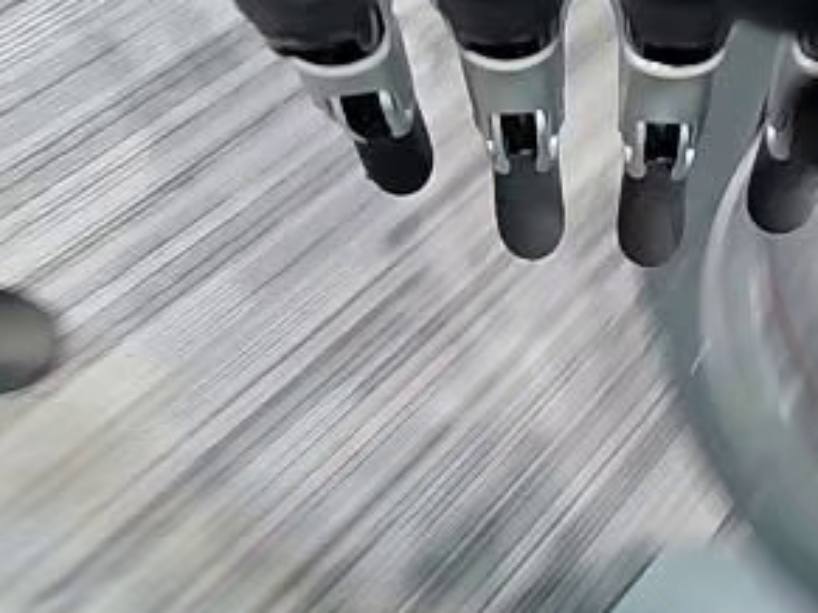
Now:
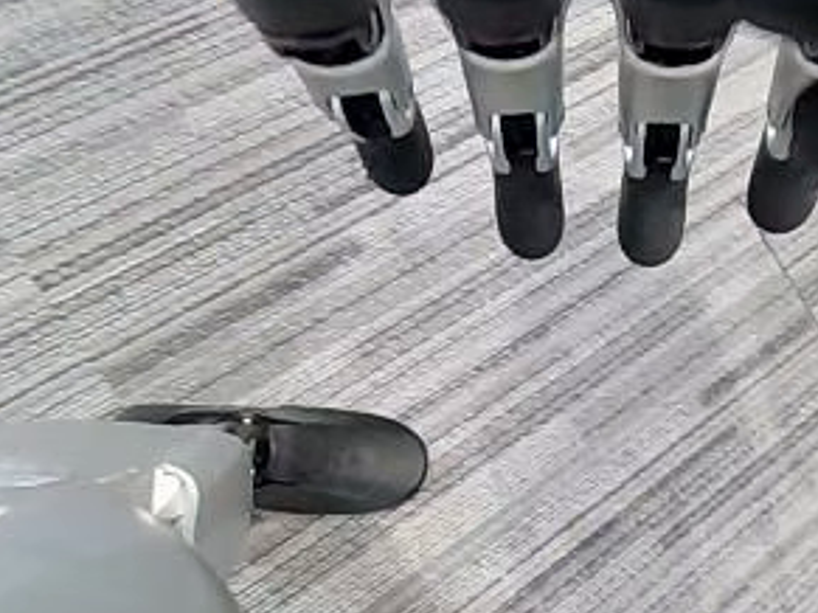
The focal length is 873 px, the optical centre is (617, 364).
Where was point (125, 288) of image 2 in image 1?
out of view
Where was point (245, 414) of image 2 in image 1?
out of view
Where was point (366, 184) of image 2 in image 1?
out of view
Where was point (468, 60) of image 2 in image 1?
on the gripper
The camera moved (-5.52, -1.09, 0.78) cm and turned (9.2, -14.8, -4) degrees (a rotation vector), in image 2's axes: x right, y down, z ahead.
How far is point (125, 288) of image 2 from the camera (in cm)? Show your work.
Same point in image 1: out of view, so can't triangulate
Estimated depth ≈ 48.9 cm
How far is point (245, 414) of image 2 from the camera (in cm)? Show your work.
Same point in image 1: out of view, so can't triangulate
Estimated depth ≈ 48.1 cm
